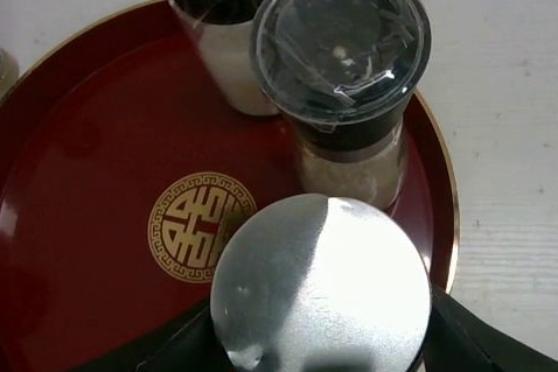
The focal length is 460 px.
the grinder at pixel (343,71) side-to-side offset from the gripper axis: 0.6 cm right.
L/R offset from the fingertips to the red tray at pixel (72,188): 16.9 cm left.
the red tray at pixel (72,188) forward distance from tips along the gripper's axis: 13.4 cm.
the grinder at pixel (343,71) approach depth from the fingertips: 5.8 cm.
